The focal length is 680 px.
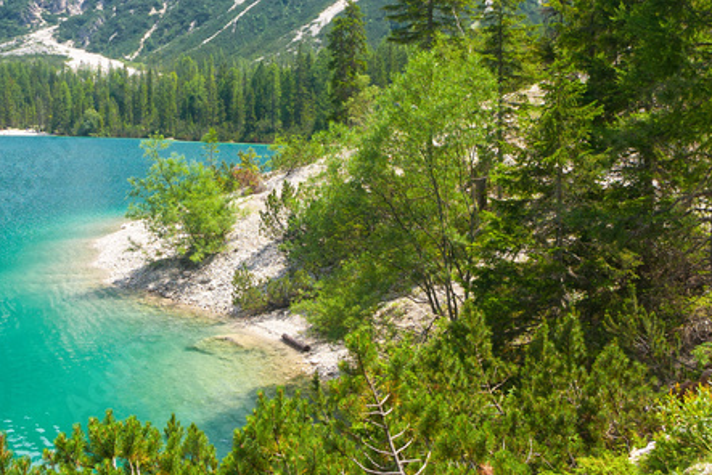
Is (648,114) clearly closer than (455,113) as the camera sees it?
Yes

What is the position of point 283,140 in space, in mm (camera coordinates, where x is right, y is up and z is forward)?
(-5567, 7374, 50145)

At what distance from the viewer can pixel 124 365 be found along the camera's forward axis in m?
24.7

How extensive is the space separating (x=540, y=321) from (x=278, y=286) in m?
16.7

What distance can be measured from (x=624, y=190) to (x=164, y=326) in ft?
64.6

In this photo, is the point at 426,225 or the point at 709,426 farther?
the point at 426,225

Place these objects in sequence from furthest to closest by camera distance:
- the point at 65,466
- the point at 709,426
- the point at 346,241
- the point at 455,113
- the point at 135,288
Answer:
the point at 135,288 > the point at 346,241 > the point at 455,113 > the point at 709,426 > the point at 65,466

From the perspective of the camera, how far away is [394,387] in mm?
10294

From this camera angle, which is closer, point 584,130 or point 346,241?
point 584,130

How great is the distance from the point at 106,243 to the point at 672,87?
125 feet

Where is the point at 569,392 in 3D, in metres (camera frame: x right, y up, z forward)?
(3.49, -2.51, 13.08)

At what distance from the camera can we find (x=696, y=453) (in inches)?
450

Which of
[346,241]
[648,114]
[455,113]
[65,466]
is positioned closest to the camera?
[65,466]

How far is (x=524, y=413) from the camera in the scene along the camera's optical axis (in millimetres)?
12668

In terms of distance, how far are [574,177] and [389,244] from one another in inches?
212

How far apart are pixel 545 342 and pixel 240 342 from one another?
16.3m

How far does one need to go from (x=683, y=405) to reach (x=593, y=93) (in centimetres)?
899

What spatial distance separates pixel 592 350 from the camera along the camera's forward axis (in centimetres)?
1555

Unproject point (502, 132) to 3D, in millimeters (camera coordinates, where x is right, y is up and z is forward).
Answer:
(3955, 3070, 19775)

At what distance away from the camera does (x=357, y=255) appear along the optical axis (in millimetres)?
21737

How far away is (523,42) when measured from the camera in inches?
1077

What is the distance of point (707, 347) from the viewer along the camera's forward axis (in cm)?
1609

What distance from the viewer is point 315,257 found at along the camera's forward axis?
27982mm
